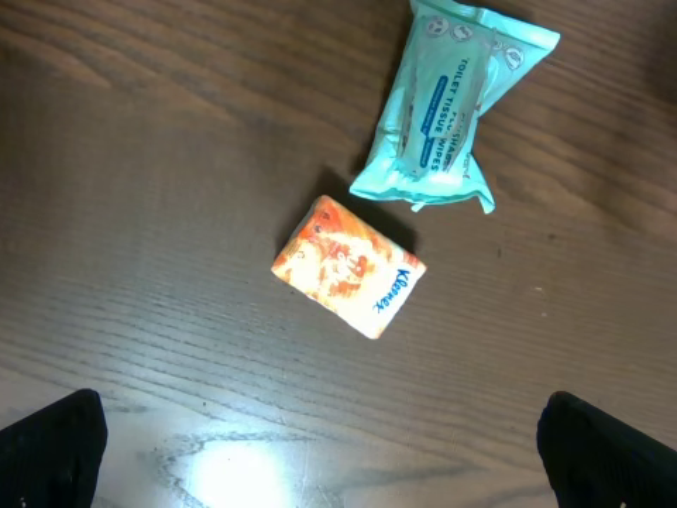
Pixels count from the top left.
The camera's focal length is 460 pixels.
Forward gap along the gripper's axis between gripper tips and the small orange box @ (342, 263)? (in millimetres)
about 157 mm
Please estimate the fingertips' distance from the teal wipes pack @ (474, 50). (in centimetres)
about 22.1 cm
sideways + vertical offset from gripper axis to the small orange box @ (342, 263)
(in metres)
0.013 m right, 0.044 m down
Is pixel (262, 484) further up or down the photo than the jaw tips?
down
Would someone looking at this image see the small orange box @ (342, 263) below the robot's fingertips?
no
